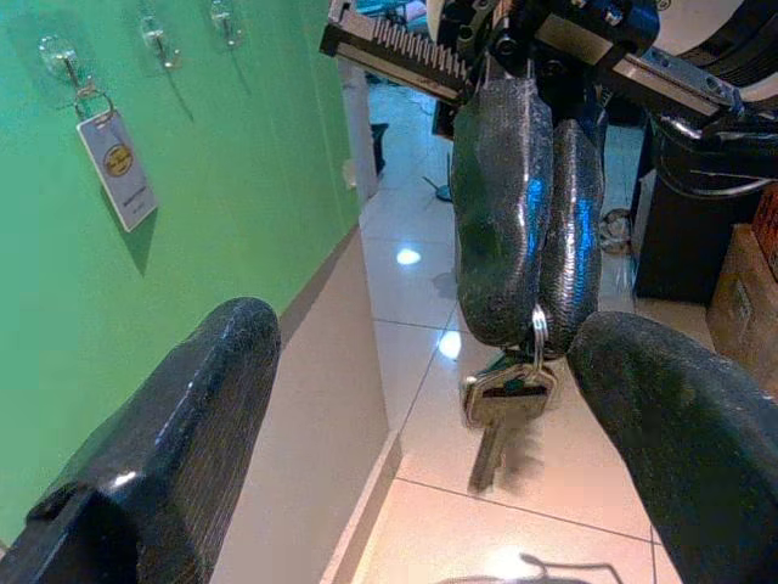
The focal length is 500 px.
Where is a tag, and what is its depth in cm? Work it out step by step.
Location: (103, 133)
Endpoints: (96, 117), (143, 220)
Span in pixels = √((143 − 96)² + (220 − 117)²) = 113 px
Real span ≈ 7.5 cm
Depth = focal length × real span / span in pixels = 500 × 7.5 / 113 = 33.2 cm
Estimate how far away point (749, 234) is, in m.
1.09
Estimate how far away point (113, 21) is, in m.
0.34
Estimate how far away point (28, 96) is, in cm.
29.1
